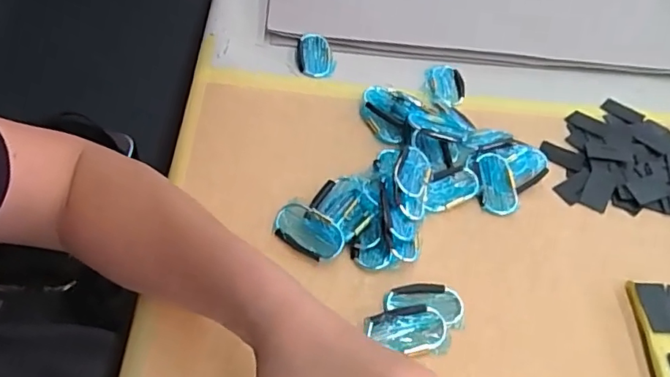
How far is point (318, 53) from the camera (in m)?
0.55
